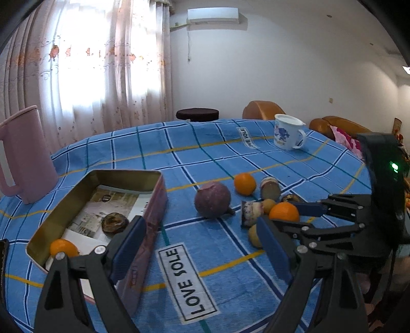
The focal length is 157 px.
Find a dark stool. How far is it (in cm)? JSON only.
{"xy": [197, 114], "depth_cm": 197.2}
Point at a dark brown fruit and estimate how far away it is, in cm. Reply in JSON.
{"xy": [115, 222], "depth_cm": 16.8}
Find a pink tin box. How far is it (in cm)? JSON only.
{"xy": [151, 202], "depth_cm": 17.6}
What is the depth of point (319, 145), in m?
0.394
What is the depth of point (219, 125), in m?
0.453
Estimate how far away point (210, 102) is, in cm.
235.4
